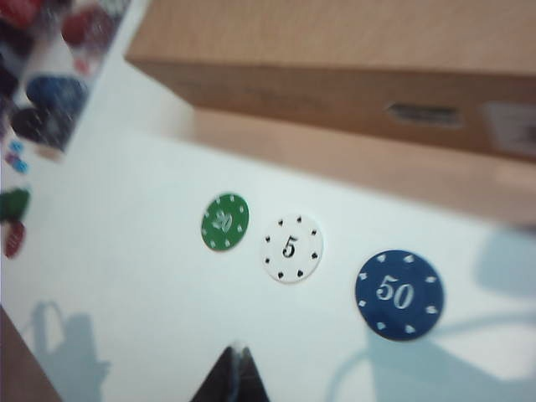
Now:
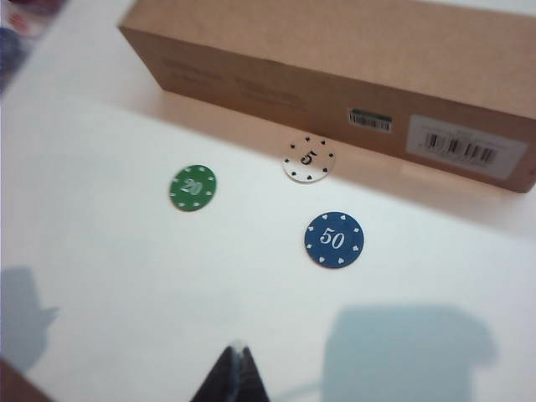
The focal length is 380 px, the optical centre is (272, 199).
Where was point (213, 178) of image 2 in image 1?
[244, 209]
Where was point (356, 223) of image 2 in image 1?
[430, 268]
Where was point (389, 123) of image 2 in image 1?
[454, 116]
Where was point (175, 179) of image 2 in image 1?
[207, 213]
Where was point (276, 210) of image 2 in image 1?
[317, 248]
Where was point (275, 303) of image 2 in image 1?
[322, 380]
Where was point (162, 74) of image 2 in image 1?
[181, 91]
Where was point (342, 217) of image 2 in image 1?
[408, 258]
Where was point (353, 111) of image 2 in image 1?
[395, 107]
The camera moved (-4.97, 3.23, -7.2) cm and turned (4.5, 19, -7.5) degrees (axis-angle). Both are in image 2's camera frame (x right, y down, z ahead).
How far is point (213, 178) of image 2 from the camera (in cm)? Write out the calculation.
In image 1: (244, 209)
Lens distortion: small
With the camera's turn undone = (244, 209) rotated by (-4.5, -19, 7.5) degrees = (106, 228)
Shift in x = 106 − 213 = -107 px
Pixels from centre = 106 − 272 = -166 px
Depth = (focal length × move right − pixels from centre × move ahead) ÷ shift = (380 × (-4.97) − (-166) × (-7.2)) ÷ (-107) = (-1888.6 − 1195.2) ÷ (-107) = -3083.8 ÷ (-107) = 28.8 cm
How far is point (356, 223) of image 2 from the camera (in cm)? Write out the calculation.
In image 1: (430, 268)
Lens distortion: small
With the camera's turn undone = (430, 268) rotated by (-4.5, -19, 7.5) degrees = (286, 304)
Shift in y = 304 − 223 = 81 px
Pixels from centre = 304 − 199 = 105 px
Depth = (focal length × move down − pixels from centre × move ahead) ÷ shift = (380 × 3.23 − 105 × (-7.2)) ÷ 81 = (1227.4 − (-756)) ÷ 81 = 1983.4 ÷ 81 = 24.5 cm
